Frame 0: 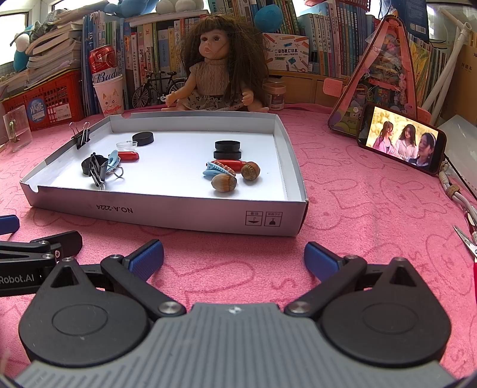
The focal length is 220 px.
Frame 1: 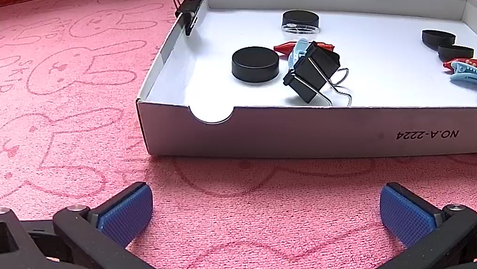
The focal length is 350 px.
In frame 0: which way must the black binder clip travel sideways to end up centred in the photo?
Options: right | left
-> right
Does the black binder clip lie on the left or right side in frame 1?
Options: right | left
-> right
